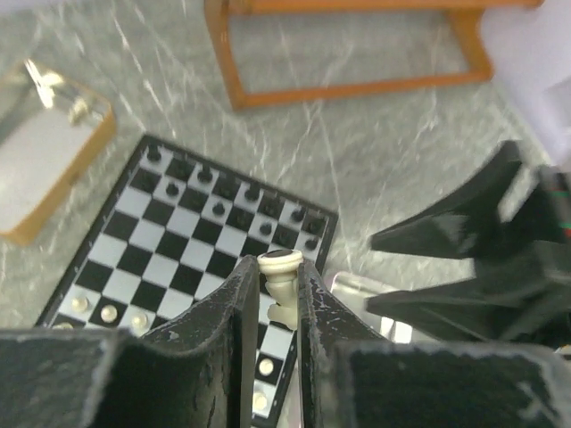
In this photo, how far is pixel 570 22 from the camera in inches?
24.85

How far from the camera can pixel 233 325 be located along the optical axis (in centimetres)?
8.4

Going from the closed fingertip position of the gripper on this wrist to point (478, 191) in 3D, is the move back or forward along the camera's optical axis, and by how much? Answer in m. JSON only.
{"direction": "forward", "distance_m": 0.092}

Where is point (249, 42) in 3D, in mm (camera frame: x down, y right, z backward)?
(-272, -57, -612)

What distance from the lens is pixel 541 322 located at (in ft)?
0.64

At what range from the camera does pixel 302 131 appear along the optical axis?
1.922 feet

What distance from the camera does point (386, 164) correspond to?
60.6 centimetres

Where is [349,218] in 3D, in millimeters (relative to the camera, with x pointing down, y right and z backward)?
(7, 93, -558)

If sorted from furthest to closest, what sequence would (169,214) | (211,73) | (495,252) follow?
(211,73) → (169,214) → (495,252)

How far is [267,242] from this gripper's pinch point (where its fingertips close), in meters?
0.35

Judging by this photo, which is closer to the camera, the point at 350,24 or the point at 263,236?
the point at 263,236

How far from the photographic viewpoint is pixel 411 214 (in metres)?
0.59

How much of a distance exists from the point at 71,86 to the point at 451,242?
0.49 meters

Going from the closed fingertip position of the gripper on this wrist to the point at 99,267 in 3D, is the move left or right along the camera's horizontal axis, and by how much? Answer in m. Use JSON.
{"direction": "left", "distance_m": 0.208}

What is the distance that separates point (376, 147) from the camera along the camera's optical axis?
611 millimetres

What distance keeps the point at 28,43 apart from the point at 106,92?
118 millimetres

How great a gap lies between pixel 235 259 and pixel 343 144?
0.829 feet

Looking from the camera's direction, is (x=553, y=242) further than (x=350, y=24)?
No

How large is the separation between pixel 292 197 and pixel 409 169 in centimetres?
21.6

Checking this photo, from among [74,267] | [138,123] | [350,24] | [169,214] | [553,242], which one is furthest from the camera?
[350,24]

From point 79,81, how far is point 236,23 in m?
0.25

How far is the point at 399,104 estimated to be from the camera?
25.68 inches

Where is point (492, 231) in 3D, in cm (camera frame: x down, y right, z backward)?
(1.2, 14.3, -26.2)

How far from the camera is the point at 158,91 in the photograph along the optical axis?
21.44 inches

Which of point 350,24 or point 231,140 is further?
point 350,24

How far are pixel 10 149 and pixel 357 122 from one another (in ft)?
1.56

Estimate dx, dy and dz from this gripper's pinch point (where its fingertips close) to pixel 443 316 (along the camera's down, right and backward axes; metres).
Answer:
(0.045, 0.100, -0.086)
